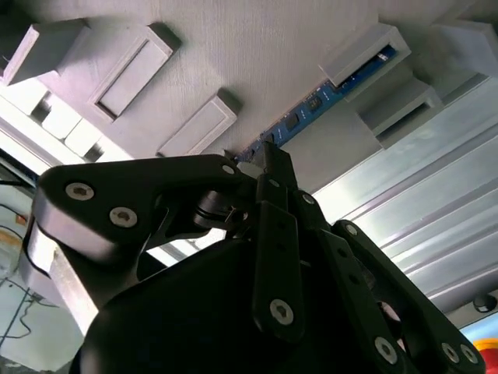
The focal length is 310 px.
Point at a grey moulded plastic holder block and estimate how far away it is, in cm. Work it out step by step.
Pixel: (152, 48)
Edges: (99, 112), (169, 29)
Span in pixels = sqrt((169 - 99)^2 + (112 - 29)^2) = 109 px
Actual span: about 6.0 cm
Depth = focal length * actual span / span in pixels = 310 * 6.0 / 109 = 17.1 cm
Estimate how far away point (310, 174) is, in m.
0.205
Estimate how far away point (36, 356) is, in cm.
163.9
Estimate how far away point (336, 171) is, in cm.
20.5
